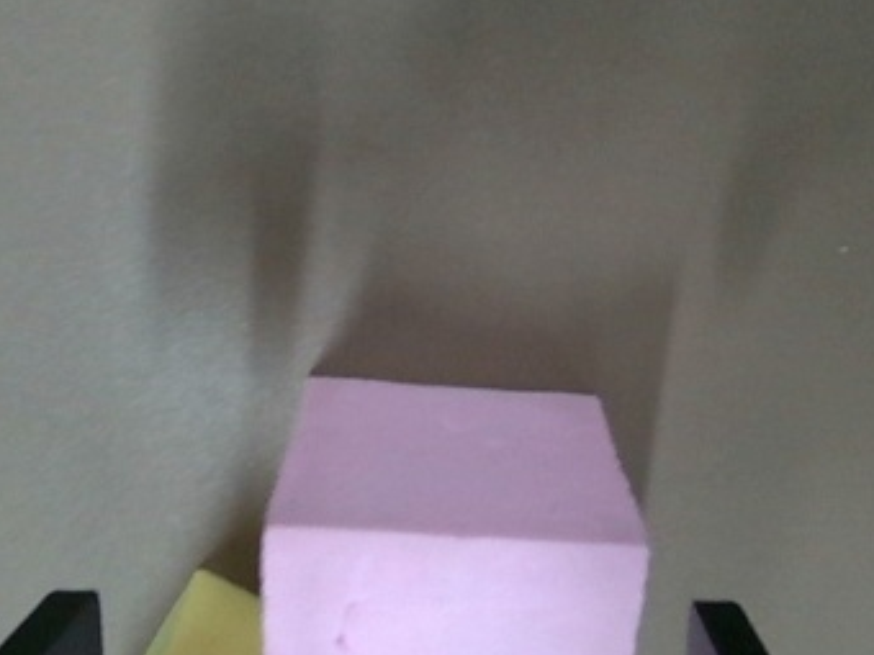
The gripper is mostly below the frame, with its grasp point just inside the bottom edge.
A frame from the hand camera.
Input: Give me the side offset to the pink block @ (453, 553), measured from the fingertips.
Output: Right: 0.010 metres.
